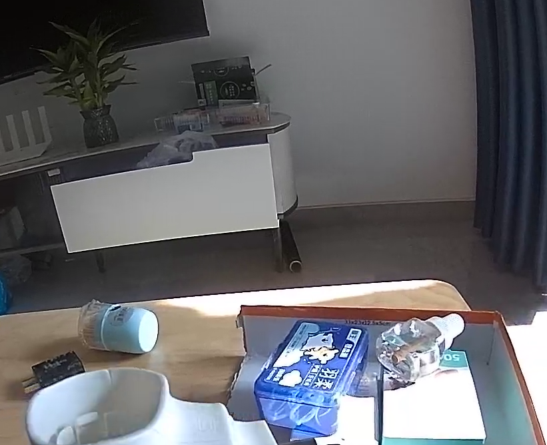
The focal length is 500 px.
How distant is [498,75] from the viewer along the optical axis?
1355mm

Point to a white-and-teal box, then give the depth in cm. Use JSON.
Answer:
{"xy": [429, 421], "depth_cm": 28.5}

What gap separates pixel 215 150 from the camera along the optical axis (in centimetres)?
120.8

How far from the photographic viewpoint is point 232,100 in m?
1.520

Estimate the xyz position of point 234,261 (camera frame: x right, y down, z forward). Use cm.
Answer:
(-11.8, 11.9, 152.6)

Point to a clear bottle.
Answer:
(415, 345)

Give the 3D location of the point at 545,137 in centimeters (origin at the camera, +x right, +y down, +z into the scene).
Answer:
(69.1, -24.8, 112.2)

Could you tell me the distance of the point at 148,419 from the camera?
97 mm

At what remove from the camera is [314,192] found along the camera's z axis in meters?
1.708

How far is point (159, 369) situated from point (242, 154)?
0.848 meters

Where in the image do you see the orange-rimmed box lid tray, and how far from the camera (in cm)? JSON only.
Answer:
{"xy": [528, 401], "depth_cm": 27.5}

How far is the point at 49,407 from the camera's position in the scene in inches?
3.83

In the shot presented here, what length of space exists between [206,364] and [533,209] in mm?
1141

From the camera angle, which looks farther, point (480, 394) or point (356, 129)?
point (356, 129)

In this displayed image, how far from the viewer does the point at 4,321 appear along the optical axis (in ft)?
1.738

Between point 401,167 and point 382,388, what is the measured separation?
1425 mm

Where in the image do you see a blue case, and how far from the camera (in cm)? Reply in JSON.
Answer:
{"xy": [308, 378], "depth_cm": 29.4}

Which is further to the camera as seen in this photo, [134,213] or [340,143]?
[340,143]

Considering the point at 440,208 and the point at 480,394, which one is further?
the point at 440,208

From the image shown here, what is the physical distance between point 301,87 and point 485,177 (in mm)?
646

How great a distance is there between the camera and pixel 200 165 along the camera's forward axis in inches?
47.66
